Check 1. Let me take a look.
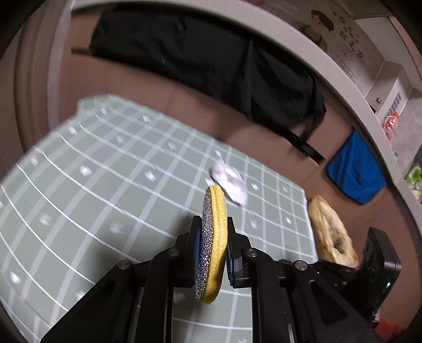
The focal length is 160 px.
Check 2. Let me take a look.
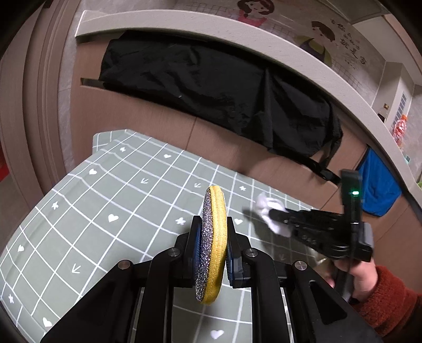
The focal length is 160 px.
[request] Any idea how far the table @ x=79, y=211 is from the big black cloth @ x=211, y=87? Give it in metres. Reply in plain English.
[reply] Straight-line distance, the table @ x=79, y=211 to the big black cloth @ x=211, y=87: 0.327 m.
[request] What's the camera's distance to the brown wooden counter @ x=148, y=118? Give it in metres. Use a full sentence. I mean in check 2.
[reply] Relative to the camera, the brown wooden counter @ x=148, y=118 sits at a depth of 0.376 m.
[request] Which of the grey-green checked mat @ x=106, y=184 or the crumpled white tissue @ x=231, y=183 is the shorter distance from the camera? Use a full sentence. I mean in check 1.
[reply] Depth-wise, of the grey-green checked mat @ x=106, y=184 and the crumpled white tissue @ x=231, y=183, the nearer is the grey-green checked mat.
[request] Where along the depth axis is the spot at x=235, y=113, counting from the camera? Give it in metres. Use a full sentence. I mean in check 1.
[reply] The distance from the camera to the spot at x=235, y=113 is 0.356 m.
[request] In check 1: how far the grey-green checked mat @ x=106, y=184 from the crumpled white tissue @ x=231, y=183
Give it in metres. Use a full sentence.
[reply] The Euclidean distance from the grey-green checked mat @ x=106, y=184 to the crumpled white tissue @ x=231, y=183 measures 0.207 m.
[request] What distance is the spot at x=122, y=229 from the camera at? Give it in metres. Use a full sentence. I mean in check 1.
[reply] In camera coordinates, the spot at x=122, y=229 has a depth of 0.165 m.
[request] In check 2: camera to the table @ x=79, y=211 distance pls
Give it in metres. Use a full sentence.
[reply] Looking through the camera, the table @ x=79, y=211 is about 0.178 m away.
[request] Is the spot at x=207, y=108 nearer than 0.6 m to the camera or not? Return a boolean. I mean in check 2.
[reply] true
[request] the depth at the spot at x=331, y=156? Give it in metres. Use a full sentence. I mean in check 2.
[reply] The z-distance from the camera to the spot at x=331, y=156 is 0.308 m.
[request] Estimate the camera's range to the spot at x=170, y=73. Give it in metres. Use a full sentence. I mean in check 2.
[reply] The photo places the spot at x=170, y=73 at a depth of 0.290 m.
